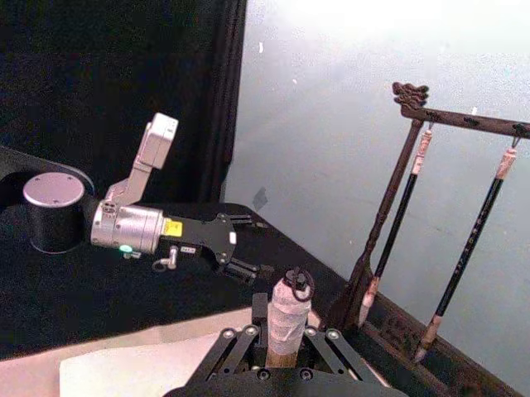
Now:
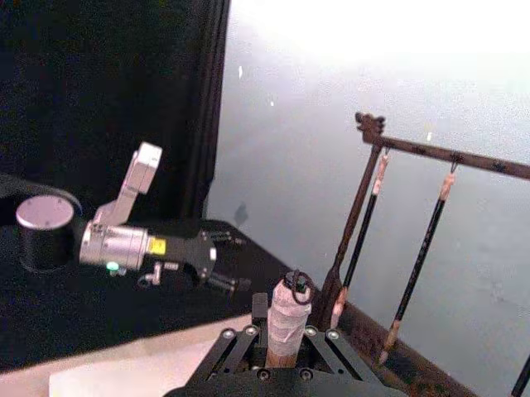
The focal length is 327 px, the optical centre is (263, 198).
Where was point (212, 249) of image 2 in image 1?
[232, 233]
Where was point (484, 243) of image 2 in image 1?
out of view
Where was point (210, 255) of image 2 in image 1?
[230, 240]
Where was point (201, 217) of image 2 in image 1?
[219, 200]
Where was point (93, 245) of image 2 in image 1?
[105, 225]
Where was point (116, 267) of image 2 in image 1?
[130, 249]
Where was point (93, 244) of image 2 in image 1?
[105, 224]
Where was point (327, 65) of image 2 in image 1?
[357, 36]
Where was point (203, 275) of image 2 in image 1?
[222, 261]
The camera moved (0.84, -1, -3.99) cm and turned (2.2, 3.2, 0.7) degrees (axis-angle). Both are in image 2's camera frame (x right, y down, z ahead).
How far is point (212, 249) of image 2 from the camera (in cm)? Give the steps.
Match in image 1: (232, 233)
Lens distortion: small
Without the rotation = (232, 233) rotated by (-2.2, -3.2, -0.7) degrees = (214, 247)
Shift in x = 214 - 212 = 2 px, too small to triangulate
Depth ≈ 47.7 cm
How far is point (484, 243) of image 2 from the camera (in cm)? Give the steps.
Match in image 1: out of view, so can't triangulate
Depth ≈ 47.1 cm
